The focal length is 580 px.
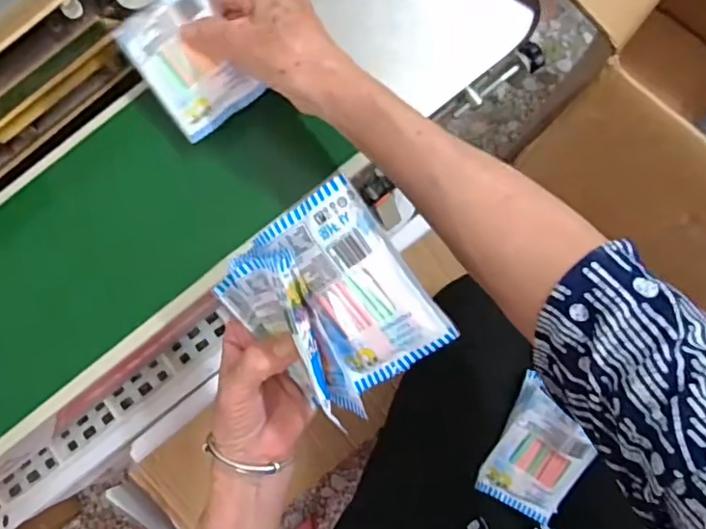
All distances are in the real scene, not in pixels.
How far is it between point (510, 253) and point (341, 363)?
108 millimetres

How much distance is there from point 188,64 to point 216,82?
2.2 cm

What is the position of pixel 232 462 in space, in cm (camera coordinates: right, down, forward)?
(-7.8, 12.9, 36.4)

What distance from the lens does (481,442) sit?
1.458ft

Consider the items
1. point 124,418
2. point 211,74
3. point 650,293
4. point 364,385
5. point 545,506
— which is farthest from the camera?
point 124,418

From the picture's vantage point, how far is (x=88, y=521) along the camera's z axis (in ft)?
2.644

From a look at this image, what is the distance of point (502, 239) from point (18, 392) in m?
0.565

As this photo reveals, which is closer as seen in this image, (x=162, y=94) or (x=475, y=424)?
(x=162, y=94)

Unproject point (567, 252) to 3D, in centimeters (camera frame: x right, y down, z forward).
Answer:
(10.5, -0.5, 29.0)

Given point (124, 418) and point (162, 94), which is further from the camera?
point (124, 418)

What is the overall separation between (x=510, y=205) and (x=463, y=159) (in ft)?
0.121

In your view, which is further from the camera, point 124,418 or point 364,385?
point 124,418

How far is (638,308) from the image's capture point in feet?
0.903

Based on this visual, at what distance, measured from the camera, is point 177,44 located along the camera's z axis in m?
0.398

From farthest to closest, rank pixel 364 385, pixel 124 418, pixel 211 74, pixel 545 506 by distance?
pixel 124 418 > pixel 545 506 > pixel 211 74 > pixel 364 385

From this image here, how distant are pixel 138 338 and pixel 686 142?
1.381ft

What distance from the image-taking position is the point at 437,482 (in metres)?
0.440

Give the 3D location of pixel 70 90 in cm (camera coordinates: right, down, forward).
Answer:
(-20.4, -12.5, 42.6)

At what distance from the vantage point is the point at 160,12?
39.7 centimetres

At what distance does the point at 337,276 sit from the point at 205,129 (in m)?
0.172

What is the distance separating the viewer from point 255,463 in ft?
1.199

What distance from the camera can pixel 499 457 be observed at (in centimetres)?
44.6

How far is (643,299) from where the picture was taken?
0.906 ft
